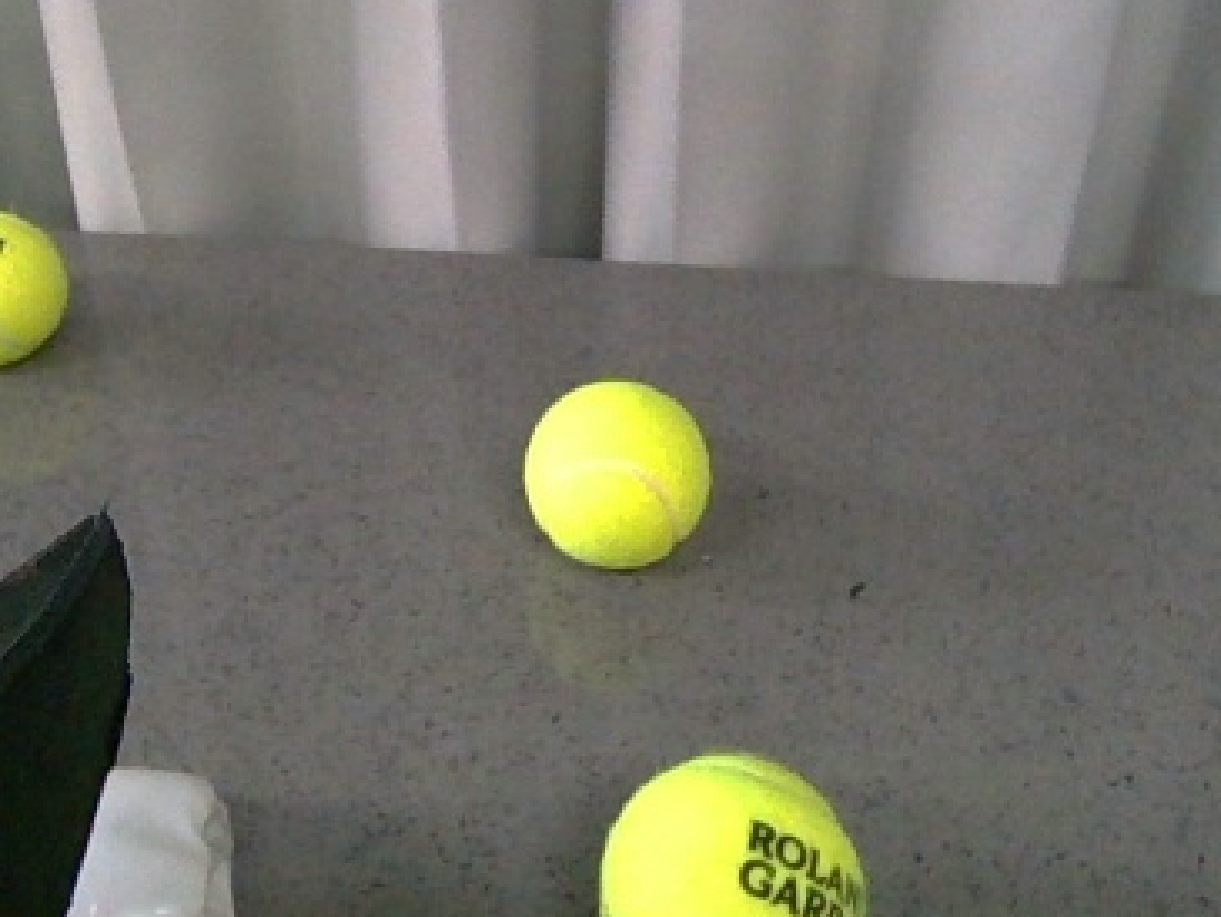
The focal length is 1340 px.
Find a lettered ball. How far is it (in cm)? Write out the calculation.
Pixel: (727, 895)
Edges: (600, 901), (868, 901)
Size in the image = 868 − 600 = 268 px
Actual size ≈ 6.7 cm
Distance = focal length × actual size ÷ size in the image = 1340 × 6.7 ÷ 268 = 33.5 cm
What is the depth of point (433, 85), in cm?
65.2
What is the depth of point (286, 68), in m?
0.691
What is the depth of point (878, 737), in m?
0.431
